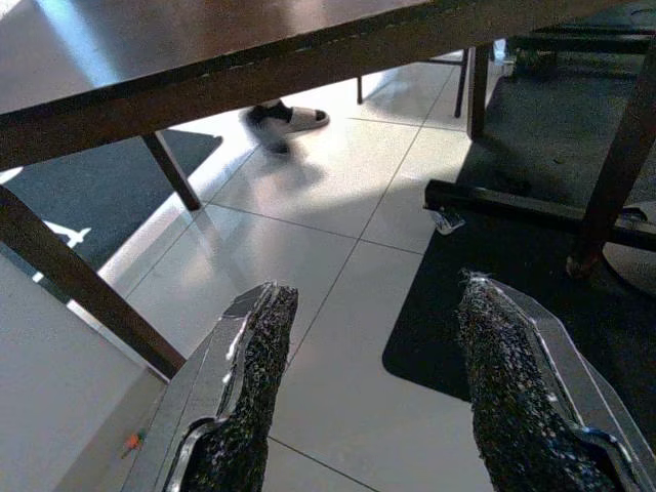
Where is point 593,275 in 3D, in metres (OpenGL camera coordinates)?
(0.569, -0.061, -0.911)

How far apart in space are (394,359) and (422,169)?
1.919ft

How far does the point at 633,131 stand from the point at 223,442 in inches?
30.74

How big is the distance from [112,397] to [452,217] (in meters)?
0.83

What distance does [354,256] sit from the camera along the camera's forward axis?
1058 mm

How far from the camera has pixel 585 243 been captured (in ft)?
2.77

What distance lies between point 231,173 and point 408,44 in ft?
3.25

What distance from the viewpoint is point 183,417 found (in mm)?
65

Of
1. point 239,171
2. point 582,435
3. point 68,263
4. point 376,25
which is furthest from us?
point 239,171

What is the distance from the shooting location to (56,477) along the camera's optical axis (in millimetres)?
748

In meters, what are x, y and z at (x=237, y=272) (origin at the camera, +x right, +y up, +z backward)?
(-0.261, -0.066, -1.092)

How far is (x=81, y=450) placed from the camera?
30.74 inches

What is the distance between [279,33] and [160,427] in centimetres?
45.5

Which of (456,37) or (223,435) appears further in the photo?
(456,37)

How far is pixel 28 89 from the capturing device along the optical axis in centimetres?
48.2

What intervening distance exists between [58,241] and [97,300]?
0.13 m

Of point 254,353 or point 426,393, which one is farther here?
point 426,393

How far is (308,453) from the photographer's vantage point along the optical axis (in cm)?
80.3

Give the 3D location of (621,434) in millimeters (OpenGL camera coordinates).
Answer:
(41, -27, -60)

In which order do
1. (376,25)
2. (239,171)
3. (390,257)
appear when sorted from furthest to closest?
1. (239,171)
2. (390,257)
3. (376,25)

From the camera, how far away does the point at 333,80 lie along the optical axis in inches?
18.58

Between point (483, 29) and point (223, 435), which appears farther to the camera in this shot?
point (483, 29)

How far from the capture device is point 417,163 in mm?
1229
